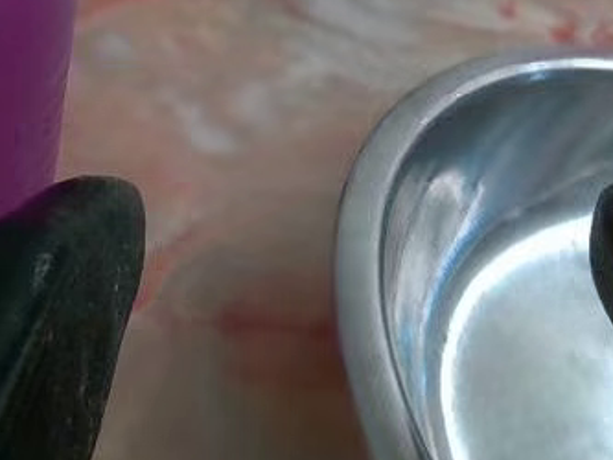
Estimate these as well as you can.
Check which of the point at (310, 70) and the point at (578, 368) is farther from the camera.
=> The point at (310, 70).
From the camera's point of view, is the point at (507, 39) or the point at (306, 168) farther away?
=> The point at (507, 39).
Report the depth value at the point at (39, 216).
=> 8.0 centimetres.
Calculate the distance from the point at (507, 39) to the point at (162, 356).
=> 18.6 centimetres.
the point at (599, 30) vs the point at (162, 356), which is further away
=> The point at (599, 30).
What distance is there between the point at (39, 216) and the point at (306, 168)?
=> 13.2 centimetres.
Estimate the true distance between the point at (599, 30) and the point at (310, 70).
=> 13.6 centimetres.
